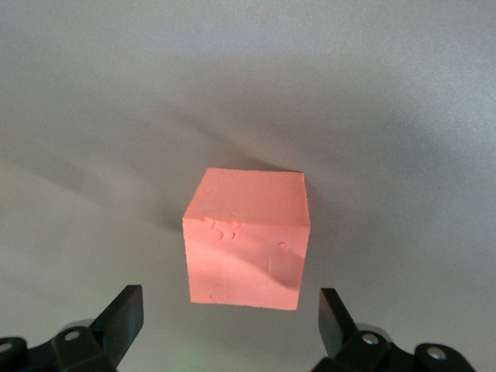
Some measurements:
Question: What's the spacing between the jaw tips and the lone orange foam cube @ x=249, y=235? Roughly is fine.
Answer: 4 cm.

